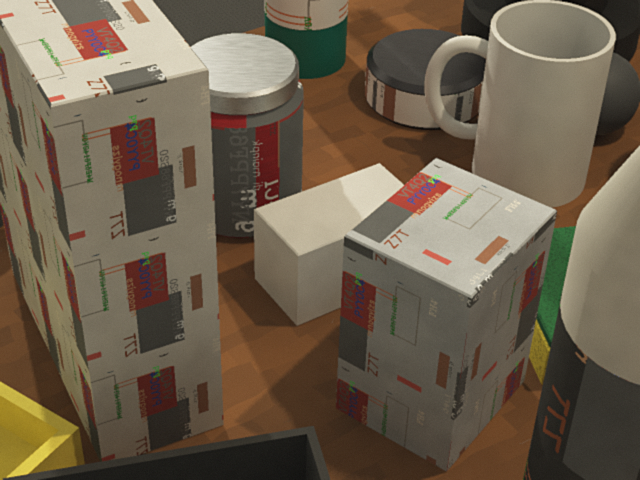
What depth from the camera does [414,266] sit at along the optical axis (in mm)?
512

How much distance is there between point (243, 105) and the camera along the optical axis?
0.64m

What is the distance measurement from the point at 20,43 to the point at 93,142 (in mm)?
54

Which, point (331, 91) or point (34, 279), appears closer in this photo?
point (34, 279)

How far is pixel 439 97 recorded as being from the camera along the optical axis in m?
0.74

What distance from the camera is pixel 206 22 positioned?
7.780 ft

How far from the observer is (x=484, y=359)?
54.8 cm

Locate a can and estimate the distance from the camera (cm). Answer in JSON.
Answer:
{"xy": [405, 79], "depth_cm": 78.4}

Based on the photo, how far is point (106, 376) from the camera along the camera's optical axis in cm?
53.2

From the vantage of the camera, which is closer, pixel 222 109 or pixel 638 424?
pixel 638 424

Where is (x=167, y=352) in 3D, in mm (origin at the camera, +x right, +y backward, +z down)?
(-70, -542, 52)

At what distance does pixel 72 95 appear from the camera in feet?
1.45

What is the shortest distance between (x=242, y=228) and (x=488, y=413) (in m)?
0.19

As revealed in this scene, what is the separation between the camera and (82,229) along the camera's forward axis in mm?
477

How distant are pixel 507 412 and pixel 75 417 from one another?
0.723ft

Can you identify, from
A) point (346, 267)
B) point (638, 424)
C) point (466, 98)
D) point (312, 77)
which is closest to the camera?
point (638, 424)

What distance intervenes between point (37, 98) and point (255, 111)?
0.677 ft

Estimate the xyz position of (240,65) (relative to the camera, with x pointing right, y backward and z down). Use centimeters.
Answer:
(-4.5, -66.1, -9.8)
